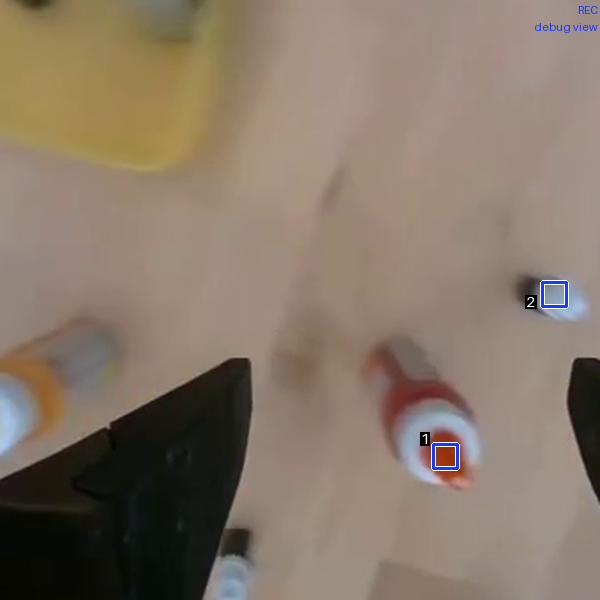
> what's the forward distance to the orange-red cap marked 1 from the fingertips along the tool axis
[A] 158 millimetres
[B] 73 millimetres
B
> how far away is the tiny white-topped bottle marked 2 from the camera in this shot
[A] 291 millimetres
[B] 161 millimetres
A
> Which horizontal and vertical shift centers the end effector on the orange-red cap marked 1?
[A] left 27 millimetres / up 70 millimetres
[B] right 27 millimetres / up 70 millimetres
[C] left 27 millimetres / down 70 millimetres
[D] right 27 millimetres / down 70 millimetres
D
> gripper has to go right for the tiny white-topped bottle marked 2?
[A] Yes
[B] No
A
